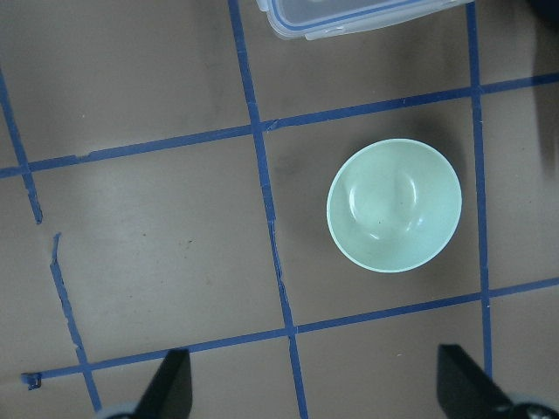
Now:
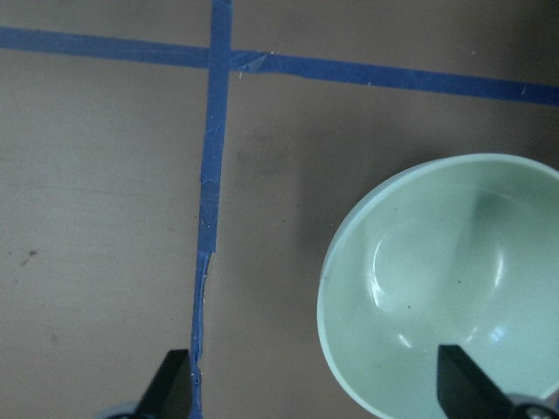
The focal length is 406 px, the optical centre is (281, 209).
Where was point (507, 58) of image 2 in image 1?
[390, 89]
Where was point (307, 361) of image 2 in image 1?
[336, 264]
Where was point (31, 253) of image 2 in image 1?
[189, 242]
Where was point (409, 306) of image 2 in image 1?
[379, 222]
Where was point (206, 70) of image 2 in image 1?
[251, 134]
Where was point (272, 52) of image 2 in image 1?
[279, 118]
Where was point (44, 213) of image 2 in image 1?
[191, 220]
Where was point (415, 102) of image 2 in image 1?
[352, 122]
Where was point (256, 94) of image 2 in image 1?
[277, 139]
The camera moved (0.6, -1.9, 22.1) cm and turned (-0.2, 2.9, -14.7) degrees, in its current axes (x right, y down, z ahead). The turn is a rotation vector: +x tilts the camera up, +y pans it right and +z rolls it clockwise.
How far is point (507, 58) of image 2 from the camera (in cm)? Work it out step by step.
In image 1: (390, 89)
Lens distortion: small
Corrected for the turn = (390, 89) rotated by (0.2, -2.9, 14.7) degrees = (395, 118)
Disparity in x = 395 - 507 = -112 px
Pixels from centre = 395 - 281 = 114 px
Depth = (focal length * move right - pixels from centre * move ahead) / disparity = (406 * 0.6 - 114 * 22.1) / (-112) = (243.6 - 2519.4) / (-112) = -2275.8 / (-112) = 20.3 cm
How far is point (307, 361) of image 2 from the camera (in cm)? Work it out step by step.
In image 1: (336, 264)
Lens distortion: small
Corrected for the turn = (336, 264) rotated by (0.2, -2.9, 14.7) degrees = (300, 272)
Disparity in y = 272 - 361 = -89 px
Pixels from centre = 272 - 209 = 63 px
Depth = (focal length * move down - pixels from centre * move ahead) / disparity = (406 * (-1.9) - 63 * 22.1) / (-89) = (-771.4 - 1392.3) / (-89) = -2163.7 / (-89) = 24.3 cm
